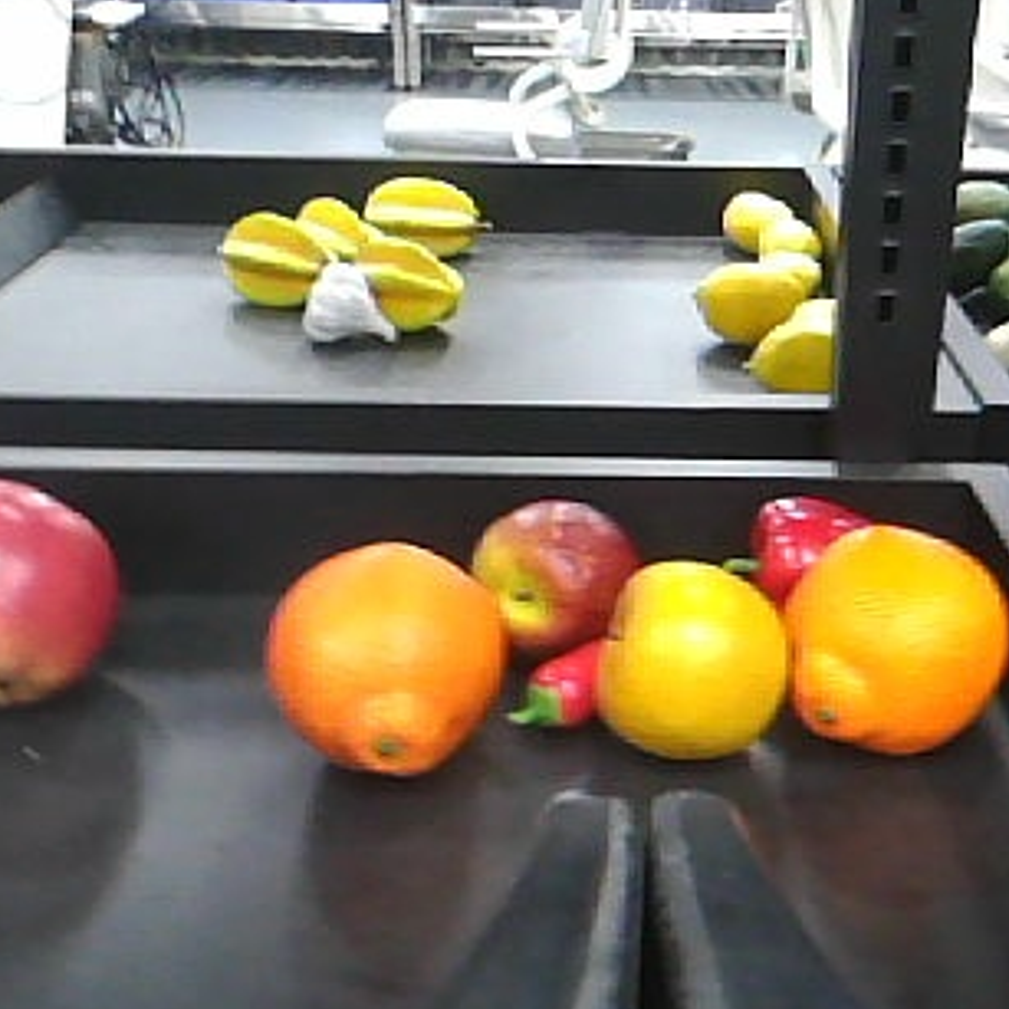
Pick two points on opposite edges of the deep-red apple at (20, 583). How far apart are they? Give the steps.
Actual span ~ 9.6 cm
Opposite edges: (4, 480), (39, 697)
Apparent span = sqrt((39 - 4)**2 + (697 - 480)**2) = 220 px
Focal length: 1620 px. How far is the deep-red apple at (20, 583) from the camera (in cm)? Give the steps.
Distance = focal length * actual span / apparent span = 1620 * 9.6 / 220 = 70.7 cm
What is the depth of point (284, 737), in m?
0.70
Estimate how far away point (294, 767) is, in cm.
68.1
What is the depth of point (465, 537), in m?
0.83
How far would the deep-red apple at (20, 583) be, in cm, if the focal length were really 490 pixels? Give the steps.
Distance = focal length * actual span / apparent span = 490 * 9.6 / 220 = 21.4 cm
